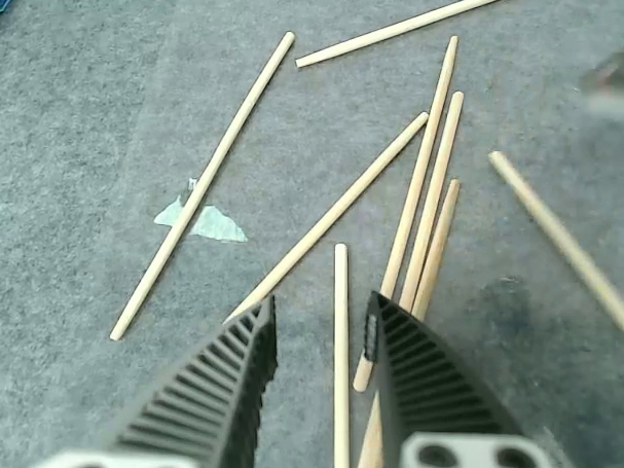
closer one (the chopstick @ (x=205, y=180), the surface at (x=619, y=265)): The surface at (x=619, y=265).
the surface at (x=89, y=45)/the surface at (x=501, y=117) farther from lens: The surface at (x=89, y=45).
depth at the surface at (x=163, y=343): 213 millimetres.
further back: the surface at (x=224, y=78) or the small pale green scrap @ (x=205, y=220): The surface at (x=224, y=78).
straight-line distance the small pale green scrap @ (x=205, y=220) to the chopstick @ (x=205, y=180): 22 millimetres.
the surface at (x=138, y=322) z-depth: 219 millimetres.
